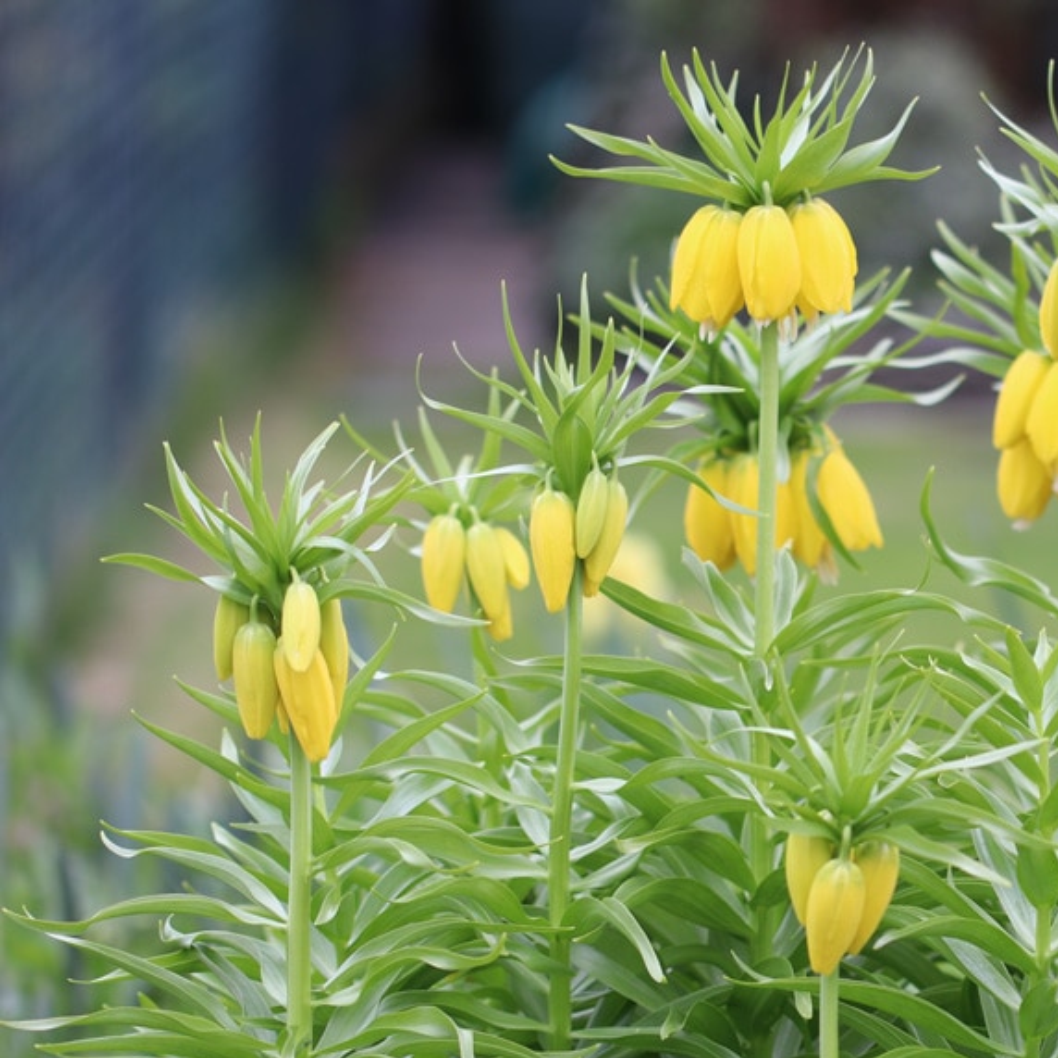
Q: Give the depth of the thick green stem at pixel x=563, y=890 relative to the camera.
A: Somewhere near 1428 millimeters.
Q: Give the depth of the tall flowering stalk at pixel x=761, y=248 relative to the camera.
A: Somewhere near 1449 millimeters.
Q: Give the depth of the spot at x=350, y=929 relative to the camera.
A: Somewhere near 1469 millimeters.
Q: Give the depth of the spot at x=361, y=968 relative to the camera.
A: Somewhere near 1440 millimeters.
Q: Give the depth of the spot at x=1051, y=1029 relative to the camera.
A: Somewhere near 1393 millimeters.
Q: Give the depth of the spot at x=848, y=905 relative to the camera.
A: Somewhere near 1315 millimeters.
